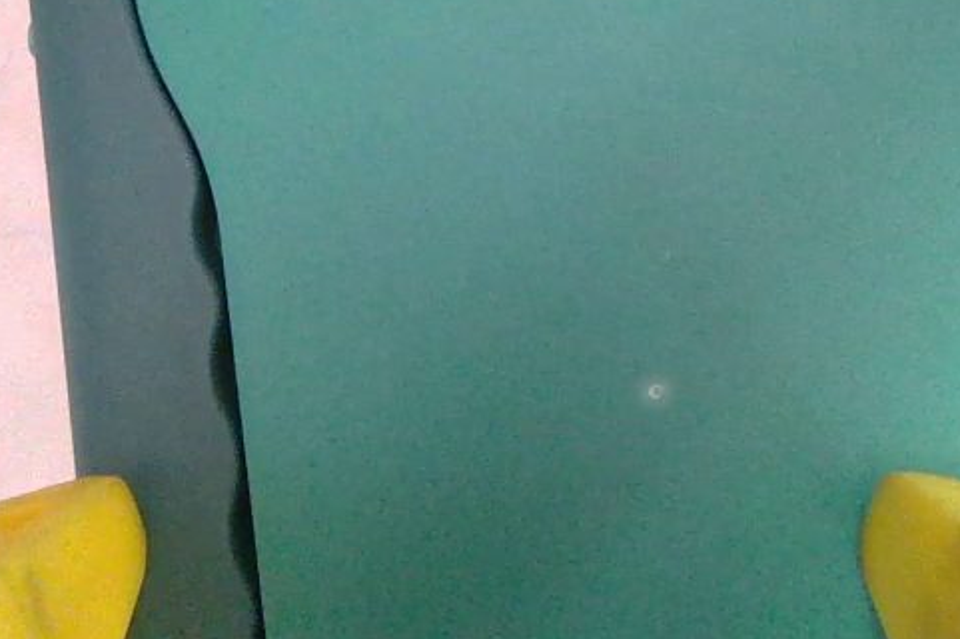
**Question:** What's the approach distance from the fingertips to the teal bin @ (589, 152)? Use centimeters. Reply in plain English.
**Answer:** Along the tool axis, the teal bin @ (589, 152) sits beyond the tool tip by 2.1 cm.

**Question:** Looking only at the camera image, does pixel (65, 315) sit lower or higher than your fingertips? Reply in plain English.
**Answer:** In the camera image, pixel (65, 315) appears higher than the fingertips.

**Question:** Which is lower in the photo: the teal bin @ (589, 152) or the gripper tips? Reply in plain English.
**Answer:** In the photo, the gripper tips appear lower than the teal bin @ (589, 152).

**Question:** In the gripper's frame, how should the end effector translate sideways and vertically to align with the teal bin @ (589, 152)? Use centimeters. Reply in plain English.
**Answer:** The alignment correction needed for the teal bin @ (589, 152) in the end effector's frame is 1.0 cm to the right and 3.9 cm up.

